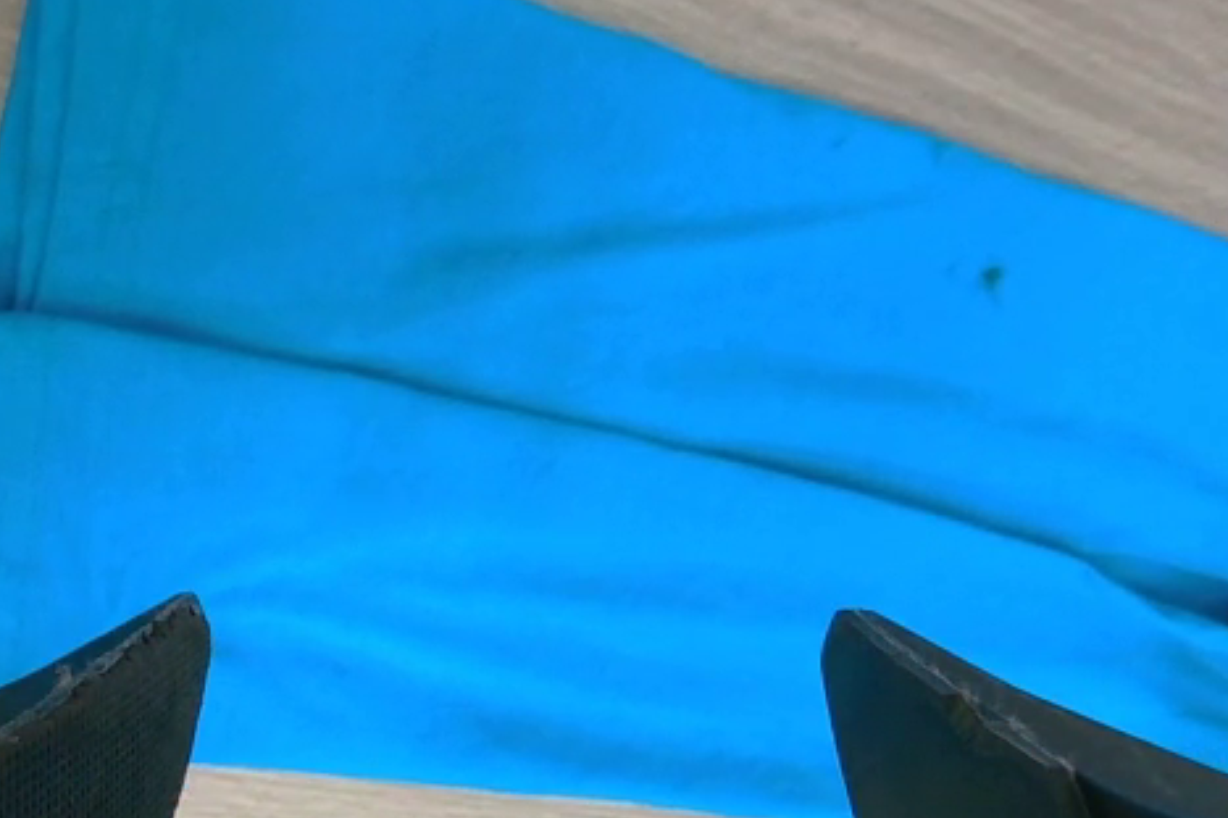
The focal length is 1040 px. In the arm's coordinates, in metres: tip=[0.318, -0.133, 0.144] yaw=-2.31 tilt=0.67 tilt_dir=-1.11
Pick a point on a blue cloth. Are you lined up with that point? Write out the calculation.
Blue cloth: pixel (527, 359)
Where the gripper would land, going straight down: (394, 442)
Offset right in the picture ≈ 0.036 m
Offset up in the picture ≈ 0.020 m
Picture right, in the arm's axes = (cos(yaw), sin(yaw)) = (cos(-2.31), sin(-2.31)) = (-0.674, -0.739)
Picture up, in the arm's axes = (-sin(yaw), cos(yaw)) = (0.739, -0.674)
Move = offset right × picture right + offset up × picture up = 0.036 × (-0.674, -0.739) + 0.020 × (0.739, -0.674) = (-0.009, -0.040) m
Target = tip + move = (0.318, -0.133) + (-0.009, -0.040) = (0.309, -0.173) m
Distance to move = √((-0.009)² + (-0.040)²) = 0.041 m
Lined up (within 0.02 m)? 0.041 ≥ 0.02, so no
